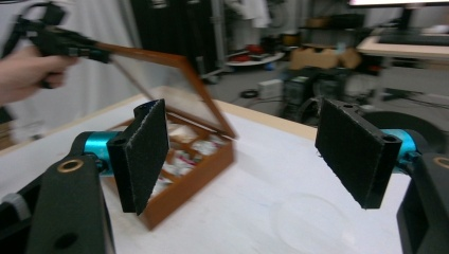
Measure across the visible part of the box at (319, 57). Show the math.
Real size ≈ 74.2 cm
Opposite edges: (290, 58), (360, 57)
Size in the image = √((360 − 290)² + (58 − 57)²) = 70 px
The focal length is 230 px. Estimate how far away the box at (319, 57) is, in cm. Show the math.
Distance from the camera = focal length × real size / size in the image = 230 × 74.2 / 70 = 243.8 cm
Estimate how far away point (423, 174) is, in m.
0.063
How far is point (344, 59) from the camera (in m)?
2.372
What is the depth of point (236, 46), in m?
3.237
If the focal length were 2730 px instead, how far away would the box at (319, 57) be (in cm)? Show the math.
Distance from the camera = focal length × real size / size in the image = 2730 × 74.2 / 70 = 2893.8 cm
